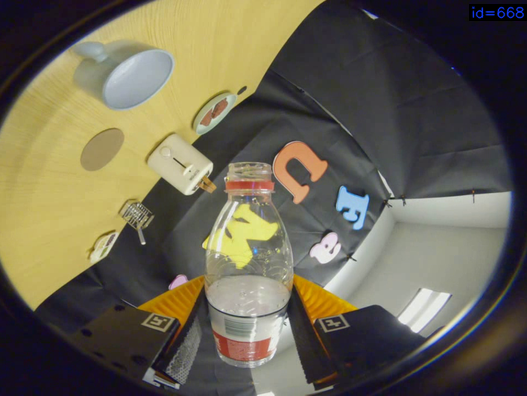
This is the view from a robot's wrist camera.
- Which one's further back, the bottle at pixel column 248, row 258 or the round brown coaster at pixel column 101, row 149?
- the round brown coaster
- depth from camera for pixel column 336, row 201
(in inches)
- 42.8 inches
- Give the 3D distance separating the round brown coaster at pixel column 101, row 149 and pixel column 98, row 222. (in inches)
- 11.3 inches
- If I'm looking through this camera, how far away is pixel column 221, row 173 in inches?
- 31.3 inches
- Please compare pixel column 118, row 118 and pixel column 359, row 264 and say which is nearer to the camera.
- pixel column 118, row 118
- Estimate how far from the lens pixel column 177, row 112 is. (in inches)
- 14.0 inches
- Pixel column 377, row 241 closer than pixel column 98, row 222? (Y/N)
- N
